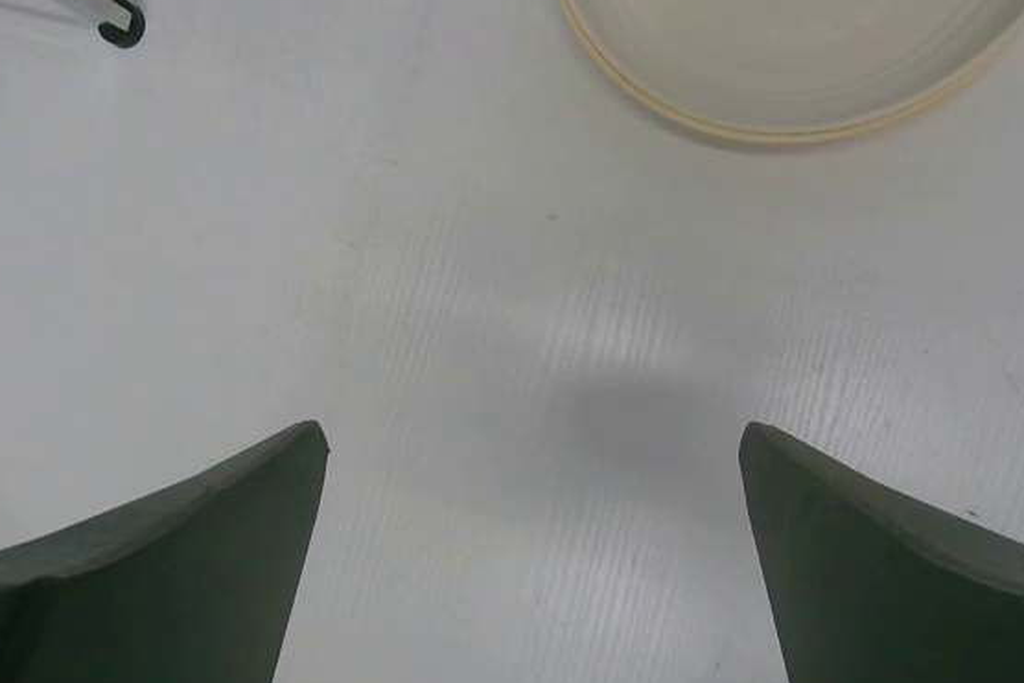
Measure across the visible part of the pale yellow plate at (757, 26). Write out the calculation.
True size ≈ 16.7 cm
Edges: (573, 27), (1017, 27)
Size in the image = 1017 − 573 = 444 px
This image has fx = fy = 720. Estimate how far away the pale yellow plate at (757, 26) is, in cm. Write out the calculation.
Depth = focal length × true size / size in the image = 720 × 16.7 / 444 = 27.1 cm
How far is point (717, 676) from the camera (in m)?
0.311
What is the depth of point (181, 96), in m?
0.368
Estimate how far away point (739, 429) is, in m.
0.308
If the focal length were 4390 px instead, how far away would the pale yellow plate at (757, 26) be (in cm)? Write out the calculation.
Depth = focal length × true size / size in the image = 4390 × 16.7 / 444 = 165.1 cm
